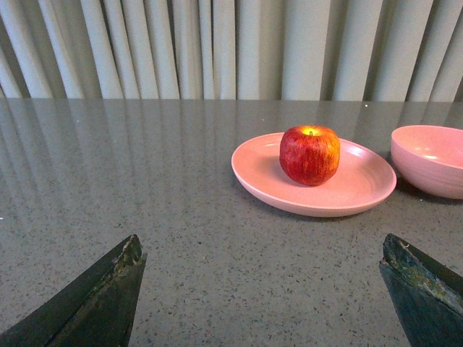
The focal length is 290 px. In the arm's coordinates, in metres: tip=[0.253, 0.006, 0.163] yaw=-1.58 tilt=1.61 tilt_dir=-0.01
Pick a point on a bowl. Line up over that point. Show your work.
Bowl: pixel (441, 177)
Going straight down, the gripper lands: below the image
Error right in the image ≈ 0.211 m
Error up in the image ≈ 0.185 m
Image right, in the arm's axes = (cos(yaw), sin(yaw)) = (cos(-1.58), sin(-1.58)) = (-0.009, -1.000)
Image up, in the arm's axes = (-sin(yaw), cos(yaw)) = (1.000, -0.009)
Move = error right × image right + error up × image up = 0.211 × (-0.009, -1.000) + 0.185 × (1.000, -0.009) = (0.183, -0.213) m
New position = tip + move = (0.253, 0.006) + (0.183, -0.213) = (0.436, -0.207) m
Distance to move = √(0.183² + (-0.213)²) = 0.281 m
Lined up to begin with (within 0.02 m)? 0.281 ≥ 0.02, so no
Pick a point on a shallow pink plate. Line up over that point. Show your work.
Shallow pink plate: pixel (364, 180)
Going straight down, the gripper lands: below the image
Error right in the image ≈ 0.158 m
Error up in the image ≈ 0.233 m
Image right, in the arm's axes = (cos(yaw), sin(yaw)) = (cos(-1.58), sin(-1.58)) = (-0.009, -1.000)
Image up, in the arm's axes = (-sin(yaw), cos(yaw)) = (1.000, -0.009)
Move = error right × image right + error up × image up = 0.158 × (-0.009, -1.000) + 0.233 × (1.000, -0.009) = (0.232, -0.160) m
New position = tip + move = (0.253, 0.006) + (0.232, -0.160) = (0.485, -0.154) m
Distance to move = √(0.232² + (-0.160)²) = 0.282 m
Lined up to begin with (within 0.02 m)? 0.282 ≥ 0.02, so no
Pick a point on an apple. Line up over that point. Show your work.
Apple: pixel (309, 147)
Going straight down, the gripper lands: below the image
Error right in the image ≈ 0.077 m
Error up in the image ≈ 0.214 m
Image right, in the arm's axes = (cos(yaw), sin(yaw)) = (cos(-1.58), sin(-1.58)) = (-0.009, -1.000)
Image up, in the arm's axes = (-sin(yaw), cos(yaw)) = (1.000, -0.009)
Move = error right × image right + error up × image up = 0.077 × (-0.009, -1.000) + 0.214 × (1.000, -0.009) = (0.213, -0.079) m
New position = tip + move = (0.253, 0.006) + (0.213, -0.079) = (0.466, -0.073) m
Distance to move = √(0.213² + (-0.079)²) = 0.227 m
Lined up to begin with (within 0.02 m)? 0.227 ≥ 0.02, so no
